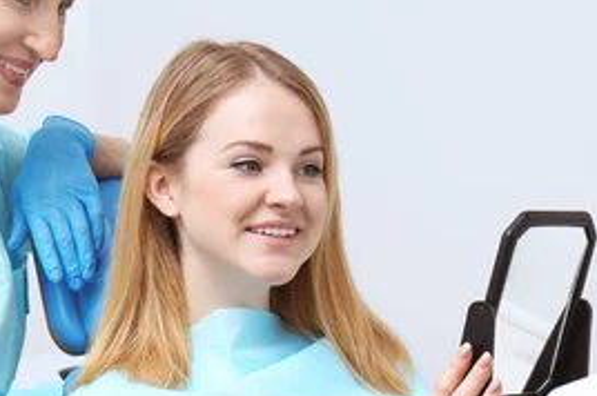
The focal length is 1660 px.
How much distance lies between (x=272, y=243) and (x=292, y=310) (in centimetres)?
19

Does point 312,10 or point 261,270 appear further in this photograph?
point 312,10

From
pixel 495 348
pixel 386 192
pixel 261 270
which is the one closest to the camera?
pixel 495 348

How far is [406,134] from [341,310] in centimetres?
90

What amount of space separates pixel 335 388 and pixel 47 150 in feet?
1.43

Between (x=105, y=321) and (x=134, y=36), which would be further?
(x=134, y=36)

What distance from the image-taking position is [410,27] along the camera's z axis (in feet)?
8.54

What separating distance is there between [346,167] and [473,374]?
1510 mm

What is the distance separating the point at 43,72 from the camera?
3.11 metres

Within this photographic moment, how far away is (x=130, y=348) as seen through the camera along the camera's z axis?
1.64m

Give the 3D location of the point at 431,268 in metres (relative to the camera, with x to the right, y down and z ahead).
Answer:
(0.21, 0.11, 2.63)

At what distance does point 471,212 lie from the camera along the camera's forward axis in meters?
2.56

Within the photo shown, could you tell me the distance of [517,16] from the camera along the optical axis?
246 centimetres

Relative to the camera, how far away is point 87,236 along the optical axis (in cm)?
176

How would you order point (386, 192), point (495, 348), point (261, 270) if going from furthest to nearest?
1. point (386, 192)
2. point (261, 270)
3. point (495, 348)

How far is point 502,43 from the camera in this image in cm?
249

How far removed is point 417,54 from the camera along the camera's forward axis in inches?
102

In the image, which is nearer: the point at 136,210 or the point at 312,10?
the point at 136,210

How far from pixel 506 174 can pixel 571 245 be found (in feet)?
3.87

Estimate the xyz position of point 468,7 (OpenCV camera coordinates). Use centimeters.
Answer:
(26, -29, 252)

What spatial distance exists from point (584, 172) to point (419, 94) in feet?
1.06

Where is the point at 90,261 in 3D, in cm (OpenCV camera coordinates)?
(-22, 7, 175)

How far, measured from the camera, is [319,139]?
168 centimetres
